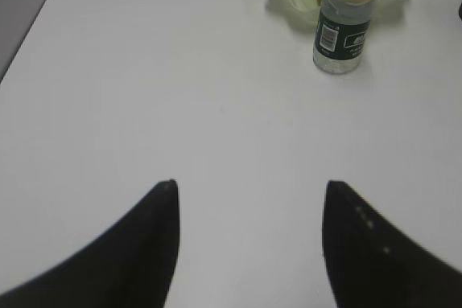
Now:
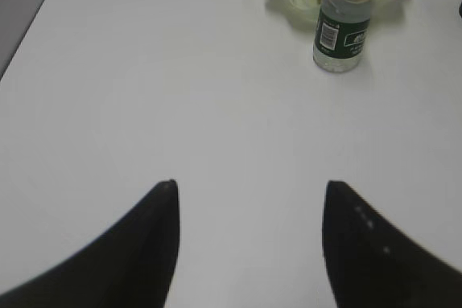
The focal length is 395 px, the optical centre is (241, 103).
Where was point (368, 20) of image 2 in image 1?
[368, 22]
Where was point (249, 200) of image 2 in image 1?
[249, 201]
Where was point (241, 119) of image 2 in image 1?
[241, 120]
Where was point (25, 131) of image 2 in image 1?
[25, 132]
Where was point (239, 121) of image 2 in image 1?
[239, 123]
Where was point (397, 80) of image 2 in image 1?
[397, 81]
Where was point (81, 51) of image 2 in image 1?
[82, 53]
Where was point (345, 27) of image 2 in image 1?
[345, 29]
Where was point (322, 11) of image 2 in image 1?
[322, 13]
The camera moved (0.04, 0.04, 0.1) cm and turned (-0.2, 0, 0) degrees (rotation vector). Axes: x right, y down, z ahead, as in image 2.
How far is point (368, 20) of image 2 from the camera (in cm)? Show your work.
Match in image 1: (368, 22)
Lens distortion: small
Without the rotation = (368, 22) rotated by (0.2, 0, 0) degrees = (368, 21)
Disparity in y = 21 - 20 = 1 px, too small to triangulate
Estimated depth ~ 43.6 cm
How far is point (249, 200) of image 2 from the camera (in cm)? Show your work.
Match in image 1: (249, 201)
Lens distortion: small
Without the rotation = (249, 201) rotated by (0.2, 0, 0) degrees = (249, 200)
Disparity in x = 249 - 249 = 0 px, too small to triangulate
Estimated depth ~ 37.1 cm
